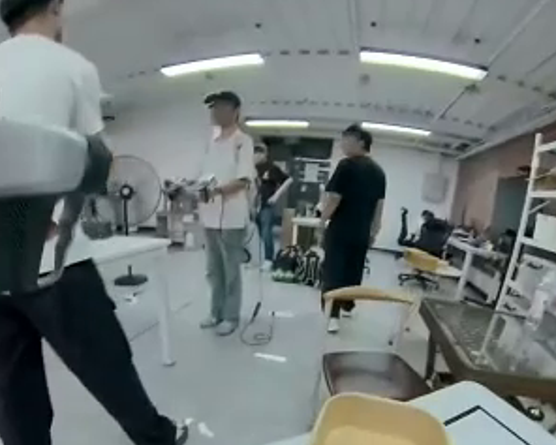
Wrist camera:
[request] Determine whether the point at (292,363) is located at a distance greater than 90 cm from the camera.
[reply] Yes
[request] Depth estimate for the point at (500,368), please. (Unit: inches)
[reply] 23.3
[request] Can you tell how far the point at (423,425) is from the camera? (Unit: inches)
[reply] 8.1
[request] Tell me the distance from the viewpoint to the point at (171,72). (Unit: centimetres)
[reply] 340.7
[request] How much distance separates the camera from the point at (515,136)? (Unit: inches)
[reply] 144.3
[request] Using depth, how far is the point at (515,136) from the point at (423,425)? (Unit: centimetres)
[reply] 511.4
